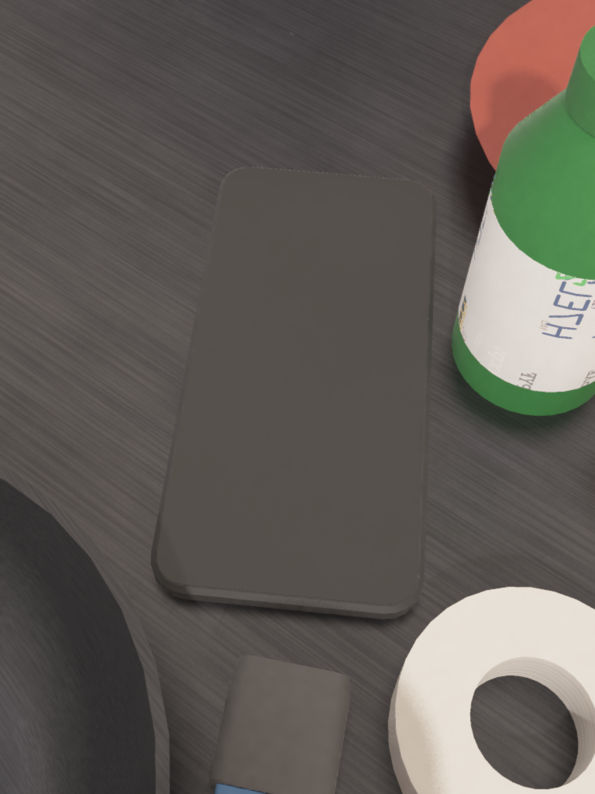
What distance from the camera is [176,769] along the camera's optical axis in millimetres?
249

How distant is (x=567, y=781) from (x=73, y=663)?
0.130 m

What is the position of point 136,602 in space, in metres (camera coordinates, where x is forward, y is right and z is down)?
(0.271, -0.046, 0.058)

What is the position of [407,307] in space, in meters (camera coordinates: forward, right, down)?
(0.314, 0.036, -0.029)

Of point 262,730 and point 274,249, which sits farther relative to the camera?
point 274,249

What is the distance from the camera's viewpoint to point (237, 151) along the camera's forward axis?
0.360m

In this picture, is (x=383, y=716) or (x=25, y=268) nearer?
(x=383, y=716)

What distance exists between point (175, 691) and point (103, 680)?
0.033 metres

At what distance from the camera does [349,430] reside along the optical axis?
291mm

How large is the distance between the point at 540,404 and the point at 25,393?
0.163 metres

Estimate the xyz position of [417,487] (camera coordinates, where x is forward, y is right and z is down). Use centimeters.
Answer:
(28.2, 3.5, 2.7)

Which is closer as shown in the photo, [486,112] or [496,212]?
[496,212]

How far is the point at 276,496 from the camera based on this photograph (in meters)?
0.279

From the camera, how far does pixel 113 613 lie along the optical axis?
22.5 centimetres

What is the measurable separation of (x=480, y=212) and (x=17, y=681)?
221 millimetres

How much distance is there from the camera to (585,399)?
304 mm

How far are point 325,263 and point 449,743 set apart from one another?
160 mm

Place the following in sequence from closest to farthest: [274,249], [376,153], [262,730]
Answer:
[262,730] → [274,249] → [376,153]

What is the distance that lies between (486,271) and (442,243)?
0.241 feet

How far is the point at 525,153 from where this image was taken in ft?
0.780

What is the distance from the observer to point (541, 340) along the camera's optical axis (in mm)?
269

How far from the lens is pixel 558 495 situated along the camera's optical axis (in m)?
0.290

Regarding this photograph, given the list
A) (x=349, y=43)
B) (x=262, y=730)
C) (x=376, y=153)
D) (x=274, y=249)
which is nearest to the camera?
(x=262, y=730)
